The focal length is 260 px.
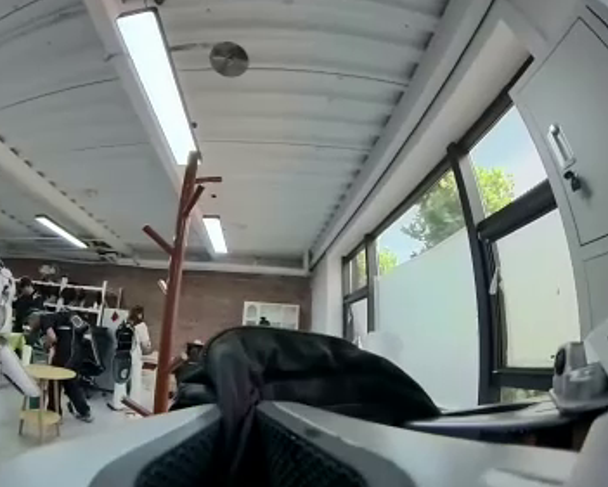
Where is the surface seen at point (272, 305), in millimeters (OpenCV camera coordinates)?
(-577, 1191, 4869)

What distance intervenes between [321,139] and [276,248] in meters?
2.78

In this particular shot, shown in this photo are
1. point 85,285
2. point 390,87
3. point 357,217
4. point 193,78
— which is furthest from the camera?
point 85,285

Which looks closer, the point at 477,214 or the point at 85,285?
the point at 477,214

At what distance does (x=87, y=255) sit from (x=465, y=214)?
19.624 ft

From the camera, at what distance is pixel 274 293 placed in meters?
4.99

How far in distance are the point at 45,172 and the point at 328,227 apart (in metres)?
3.92

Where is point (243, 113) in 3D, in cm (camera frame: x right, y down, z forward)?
(-45.9, -107.8, 202.3)

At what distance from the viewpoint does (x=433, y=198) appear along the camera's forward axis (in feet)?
7.88

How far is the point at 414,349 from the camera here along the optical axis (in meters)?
2.36

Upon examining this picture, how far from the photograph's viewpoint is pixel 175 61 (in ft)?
4.88

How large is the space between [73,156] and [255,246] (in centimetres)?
325.0

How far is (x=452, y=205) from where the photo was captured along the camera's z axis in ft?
7.02

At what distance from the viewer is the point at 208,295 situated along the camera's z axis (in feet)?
15.47

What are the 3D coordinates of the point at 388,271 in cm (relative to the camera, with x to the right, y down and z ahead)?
(99.1, 30.8, 304.8)

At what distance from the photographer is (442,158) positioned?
215.7 cm

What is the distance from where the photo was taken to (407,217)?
2818mm

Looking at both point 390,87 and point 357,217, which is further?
point 357,217

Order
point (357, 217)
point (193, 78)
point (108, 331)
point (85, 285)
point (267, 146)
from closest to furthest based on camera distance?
point (193, 78), point (267, 146), point (357, 217), point (108, 331), point (85, 285)

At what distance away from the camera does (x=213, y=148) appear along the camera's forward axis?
7.757 ft

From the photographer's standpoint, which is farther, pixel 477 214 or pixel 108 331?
pixel 108 331

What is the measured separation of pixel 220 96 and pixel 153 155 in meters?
1.04

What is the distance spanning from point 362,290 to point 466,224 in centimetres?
201.8
